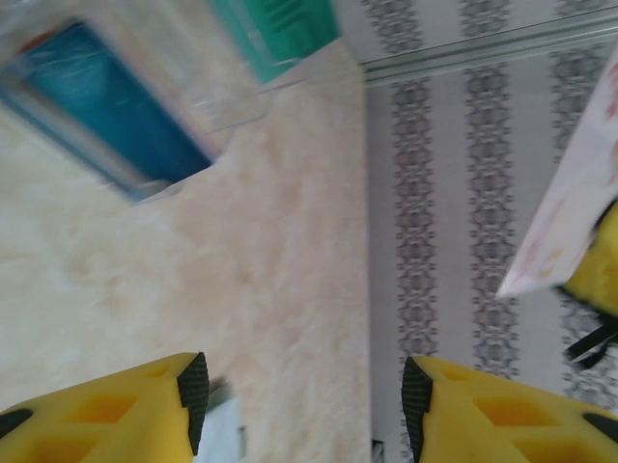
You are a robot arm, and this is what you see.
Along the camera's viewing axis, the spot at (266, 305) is 35.6 centimeters out.
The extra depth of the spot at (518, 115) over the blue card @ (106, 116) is 48.8 centimeters.
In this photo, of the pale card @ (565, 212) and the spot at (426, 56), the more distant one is the spot at (426, 56).
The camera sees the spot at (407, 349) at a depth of 72.6 centimeters.
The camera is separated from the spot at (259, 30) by 19.4 centimeters.
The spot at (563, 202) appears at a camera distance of 12.5 centimeters.
